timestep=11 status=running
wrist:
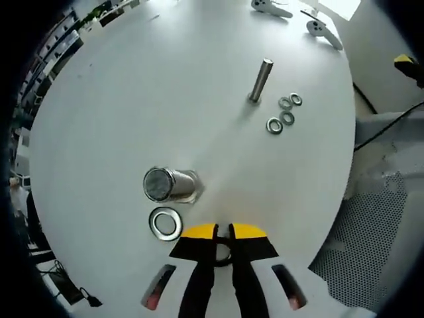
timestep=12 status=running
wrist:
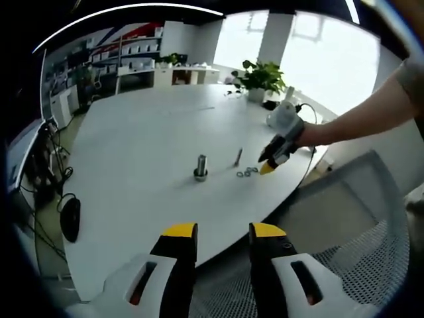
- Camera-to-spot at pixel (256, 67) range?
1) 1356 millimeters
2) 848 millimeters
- 2) 848 millimeters
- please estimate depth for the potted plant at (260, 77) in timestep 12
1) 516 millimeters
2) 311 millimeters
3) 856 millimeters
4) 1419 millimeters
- 3) 856 millimeters
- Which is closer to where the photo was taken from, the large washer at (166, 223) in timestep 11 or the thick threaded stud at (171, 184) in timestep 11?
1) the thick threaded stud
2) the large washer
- 1) the thick threaded stud
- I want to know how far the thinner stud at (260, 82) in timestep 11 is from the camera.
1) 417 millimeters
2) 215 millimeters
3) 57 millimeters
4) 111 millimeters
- 4) 111 millimeters
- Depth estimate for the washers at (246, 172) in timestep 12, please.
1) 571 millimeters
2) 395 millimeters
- 2) 395 millimeters
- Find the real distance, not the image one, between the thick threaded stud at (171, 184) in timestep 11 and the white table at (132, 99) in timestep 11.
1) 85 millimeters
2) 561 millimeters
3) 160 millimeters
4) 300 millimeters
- 3) 160 millimeters
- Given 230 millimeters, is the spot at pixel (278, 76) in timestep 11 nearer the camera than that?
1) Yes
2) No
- 1) Yes
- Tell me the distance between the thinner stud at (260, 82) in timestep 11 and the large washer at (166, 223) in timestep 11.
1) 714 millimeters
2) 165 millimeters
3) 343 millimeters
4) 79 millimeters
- 2) 165 millimeters
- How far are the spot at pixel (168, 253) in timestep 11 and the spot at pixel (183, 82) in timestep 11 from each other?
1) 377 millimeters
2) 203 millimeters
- 2) 203 millimeters
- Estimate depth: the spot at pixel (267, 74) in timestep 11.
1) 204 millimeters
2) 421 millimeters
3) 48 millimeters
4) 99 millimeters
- 4) 99 millimeters
